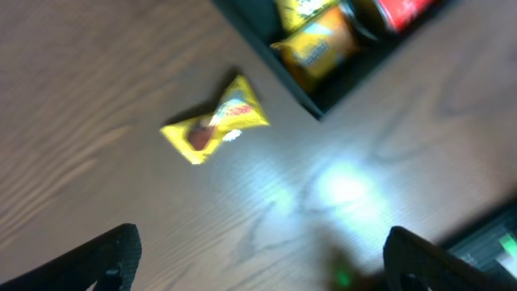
Assuming the axes x right, y down, z forward, what is the location of the yellow snack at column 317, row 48 in mm relative to the camera? Answer: 55, -93, 252
What would the coordinates of the packet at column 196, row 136 be in the camera's reference frame (x right, y down, z forward), in mm? Answer: -66, -10, 272
